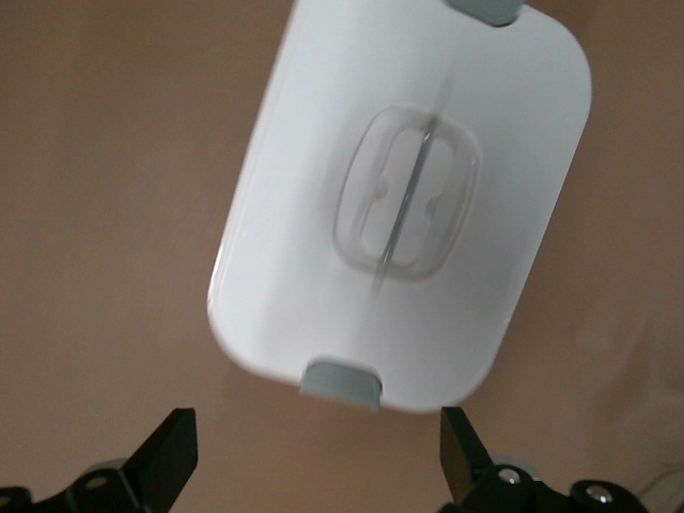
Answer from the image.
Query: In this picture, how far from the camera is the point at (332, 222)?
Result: 30.1 cm
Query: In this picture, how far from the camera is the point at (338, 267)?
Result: 30.7 cm
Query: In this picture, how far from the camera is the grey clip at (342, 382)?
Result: 32.2 cm
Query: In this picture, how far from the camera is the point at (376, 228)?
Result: 30.5 cm
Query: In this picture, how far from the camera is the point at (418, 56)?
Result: 28.7 cm
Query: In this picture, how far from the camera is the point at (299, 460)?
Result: 48.7 cm
